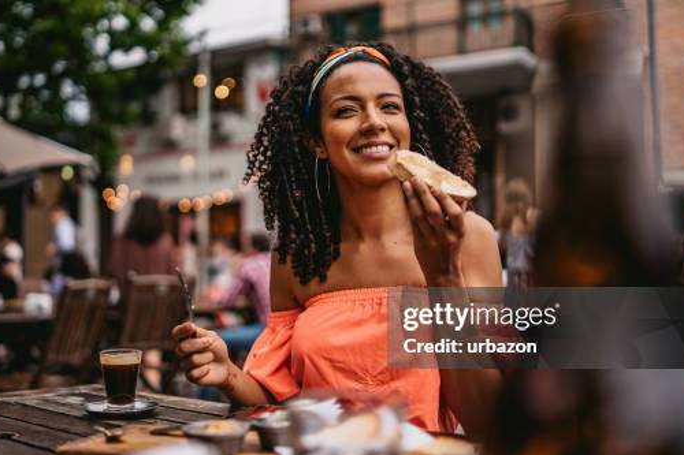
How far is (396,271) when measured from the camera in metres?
1.88

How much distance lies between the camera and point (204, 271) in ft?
51.2

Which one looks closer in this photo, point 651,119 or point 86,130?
point 651,119

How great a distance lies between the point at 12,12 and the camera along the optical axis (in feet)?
38.6

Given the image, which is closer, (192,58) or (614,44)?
(614,44)

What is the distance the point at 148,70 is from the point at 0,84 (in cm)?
291

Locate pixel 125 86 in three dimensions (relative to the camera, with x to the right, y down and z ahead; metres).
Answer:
(-4.37, -2.84, 14.40)

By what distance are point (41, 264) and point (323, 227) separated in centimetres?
1985

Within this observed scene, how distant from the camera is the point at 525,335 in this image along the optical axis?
3.32 ft

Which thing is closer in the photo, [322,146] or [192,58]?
[322,146]

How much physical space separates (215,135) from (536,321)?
59.3 feet

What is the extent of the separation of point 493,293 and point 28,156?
6860 mm

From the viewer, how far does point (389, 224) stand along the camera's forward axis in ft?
6.37

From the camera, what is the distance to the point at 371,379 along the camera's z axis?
173 centimetres

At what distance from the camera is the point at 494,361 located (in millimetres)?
1166

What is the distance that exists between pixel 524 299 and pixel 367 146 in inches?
35.7

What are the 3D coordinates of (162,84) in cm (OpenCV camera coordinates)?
(-369, -295, 1466)

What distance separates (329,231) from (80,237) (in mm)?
10482

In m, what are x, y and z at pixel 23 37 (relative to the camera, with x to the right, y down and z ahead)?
(-5.37, -3.21, 12.00)

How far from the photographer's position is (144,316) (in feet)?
17.4

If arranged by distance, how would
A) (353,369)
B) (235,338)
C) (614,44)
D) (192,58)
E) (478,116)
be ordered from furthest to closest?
(192,58) > (235,338) > (478,116) > (353,369) > (614,44)

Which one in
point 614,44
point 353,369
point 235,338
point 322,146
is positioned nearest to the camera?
point 614,44

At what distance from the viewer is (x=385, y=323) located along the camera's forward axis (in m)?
1.77
